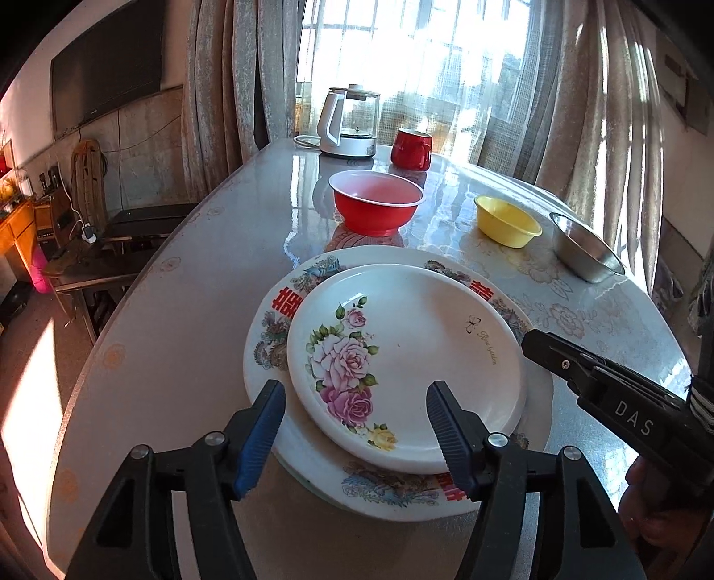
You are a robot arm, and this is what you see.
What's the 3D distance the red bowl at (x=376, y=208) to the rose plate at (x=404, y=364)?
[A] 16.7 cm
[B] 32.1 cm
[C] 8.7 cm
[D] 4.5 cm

[A] 16.7 cm

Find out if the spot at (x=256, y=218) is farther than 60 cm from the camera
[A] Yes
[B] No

[B] No

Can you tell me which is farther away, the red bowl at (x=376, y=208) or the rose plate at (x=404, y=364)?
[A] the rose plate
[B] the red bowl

[B] the red bowl

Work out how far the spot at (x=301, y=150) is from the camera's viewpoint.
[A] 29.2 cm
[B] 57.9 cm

[B] 57.9 cm

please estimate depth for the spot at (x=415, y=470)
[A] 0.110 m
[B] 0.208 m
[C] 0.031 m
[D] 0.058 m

[A] 0.110 m

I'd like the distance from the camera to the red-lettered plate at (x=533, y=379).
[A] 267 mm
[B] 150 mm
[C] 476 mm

[B] 150 mm

